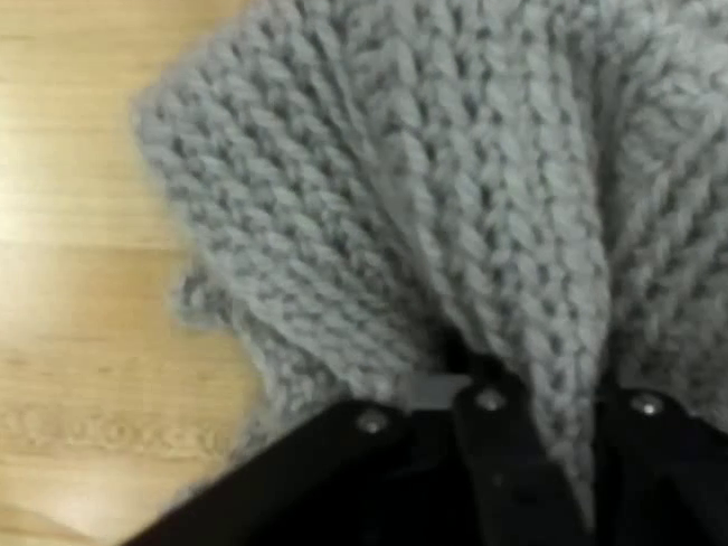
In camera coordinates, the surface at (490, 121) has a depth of 0.127 meters.
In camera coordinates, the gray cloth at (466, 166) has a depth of 0.128 meters.
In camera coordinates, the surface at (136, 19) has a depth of 0.169 meters.
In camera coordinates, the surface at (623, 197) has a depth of 0.134 meters.
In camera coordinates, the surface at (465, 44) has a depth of 0.127 meters.
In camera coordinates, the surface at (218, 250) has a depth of 0.147 meters.
